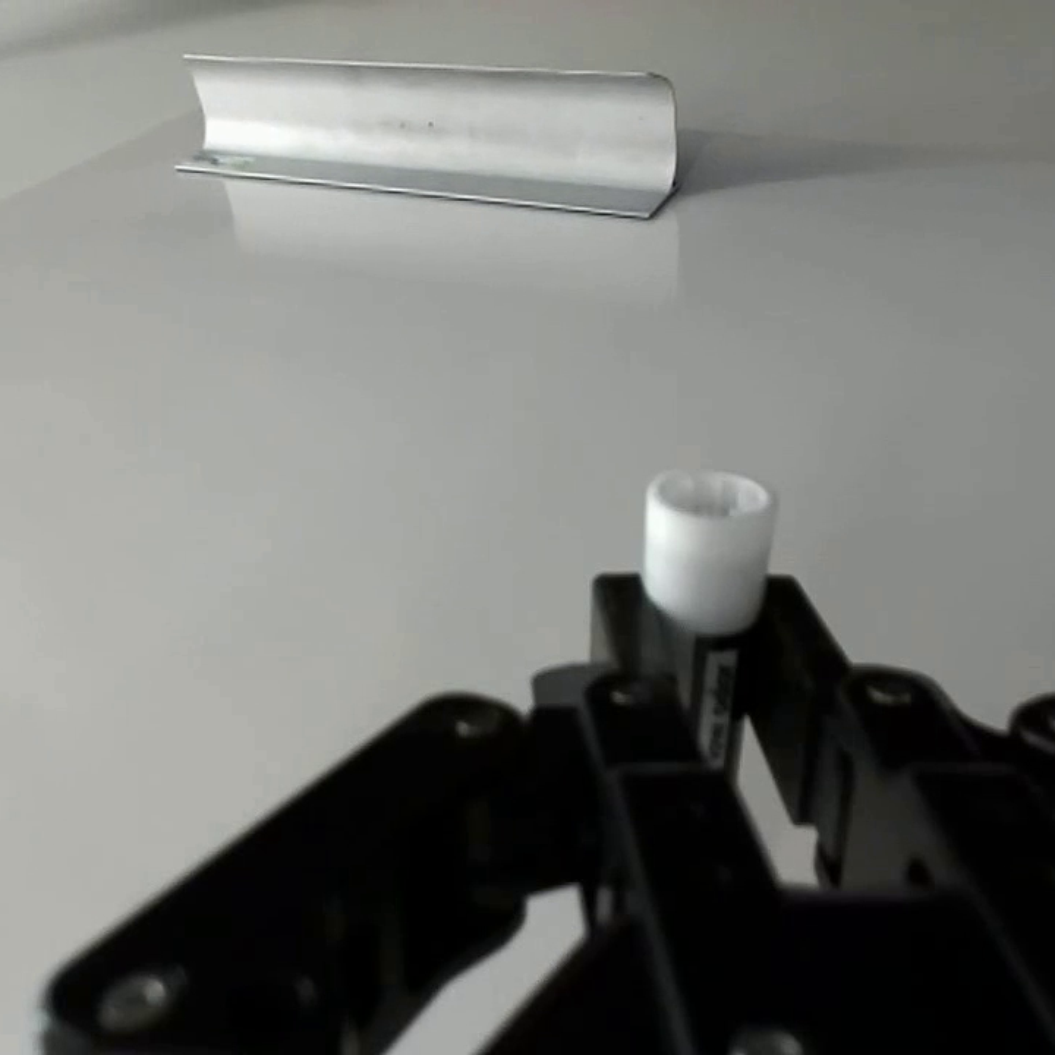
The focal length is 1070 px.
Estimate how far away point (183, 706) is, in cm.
28.9
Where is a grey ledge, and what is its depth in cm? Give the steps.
Location: (431, 134)
Opposite edges: (429, 197), (434, 65)
Apparent span = √((434 − 429)² + (197 − 65)²) = 132 px
Physical span ≈ 6.5 cm
Distance = focal length × physical span / apparent span = 1070 × 6.5 / 132 = 52.7 cm
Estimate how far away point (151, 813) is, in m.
0.263
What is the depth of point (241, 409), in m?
0.411
